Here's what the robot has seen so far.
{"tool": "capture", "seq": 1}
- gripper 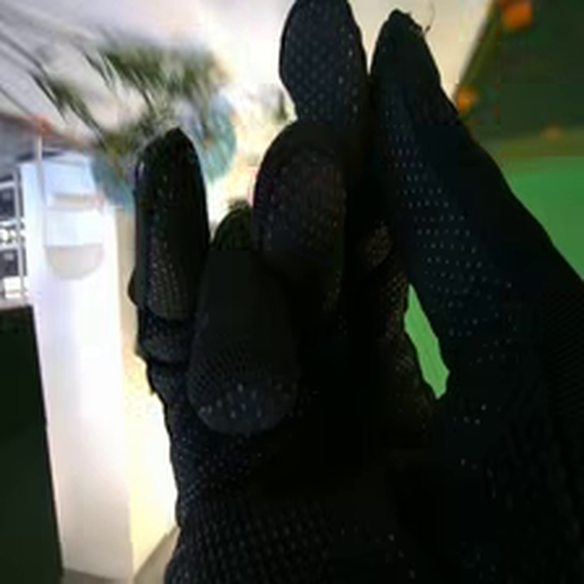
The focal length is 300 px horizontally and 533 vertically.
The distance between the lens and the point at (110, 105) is 0.18 metres.
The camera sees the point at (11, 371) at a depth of 0.58 metres.
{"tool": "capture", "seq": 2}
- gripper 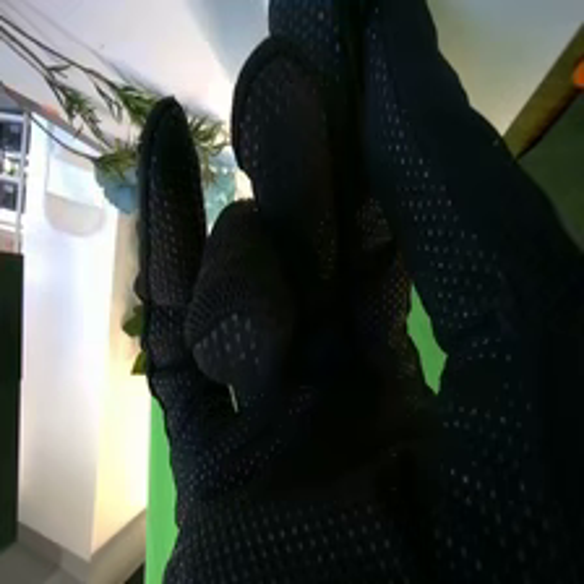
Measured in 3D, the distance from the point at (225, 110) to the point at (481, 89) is 0.12 metres.
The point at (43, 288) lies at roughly 2.53 metres from the camera.
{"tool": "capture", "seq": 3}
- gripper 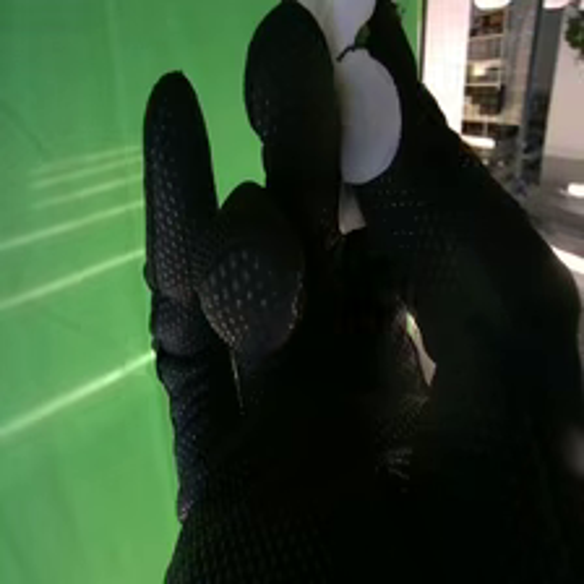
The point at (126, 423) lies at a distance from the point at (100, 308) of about 0.17 metres.
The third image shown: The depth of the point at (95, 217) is 0.61 metres.
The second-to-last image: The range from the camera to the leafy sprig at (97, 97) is 0.17 metres.
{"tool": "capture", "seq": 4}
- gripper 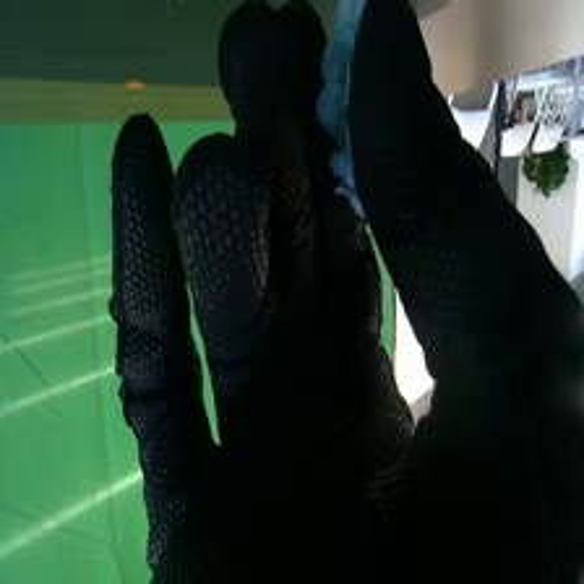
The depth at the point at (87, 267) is 0.59 metres.
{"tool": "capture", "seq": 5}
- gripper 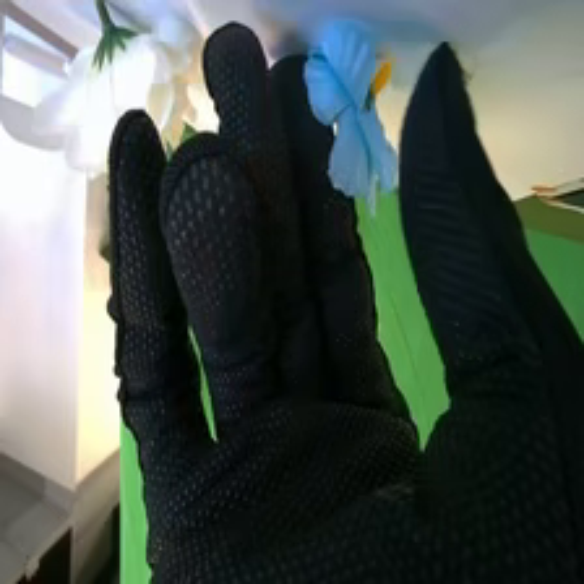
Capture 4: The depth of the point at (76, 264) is 0.58 metres.
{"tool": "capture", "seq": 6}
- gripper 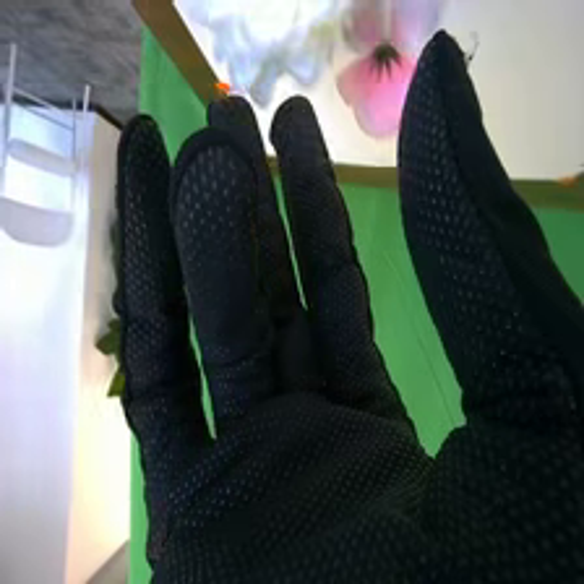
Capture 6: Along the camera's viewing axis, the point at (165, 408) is 0.10 metres out.
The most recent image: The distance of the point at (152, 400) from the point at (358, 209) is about 0.64 metres.
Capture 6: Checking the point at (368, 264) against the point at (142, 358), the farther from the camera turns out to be the point at (368, 264).
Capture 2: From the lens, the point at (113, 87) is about 0.15 metres away.
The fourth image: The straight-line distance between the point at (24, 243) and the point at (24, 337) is 0.10 metres.
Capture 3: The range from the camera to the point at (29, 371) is 0.58 metres.
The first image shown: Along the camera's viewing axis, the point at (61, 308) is 2.52 metres out.
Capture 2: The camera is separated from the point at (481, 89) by 0.11 metres.
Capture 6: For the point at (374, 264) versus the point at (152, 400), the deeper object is the point at (374, 264).
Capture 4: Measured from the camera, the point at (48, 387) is 0.57 metres away.
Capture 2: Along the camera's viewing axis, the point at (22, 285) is 0.62 metres out.
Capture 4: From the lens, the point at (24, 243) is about 0.54 metres away.
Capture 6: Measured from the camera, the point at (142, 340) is 0.10 metres away.
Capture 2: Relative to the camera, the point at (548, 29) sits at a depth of 0.09 metres.
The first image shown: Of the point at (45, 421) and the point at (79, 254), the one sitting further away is the point at (79, 254).
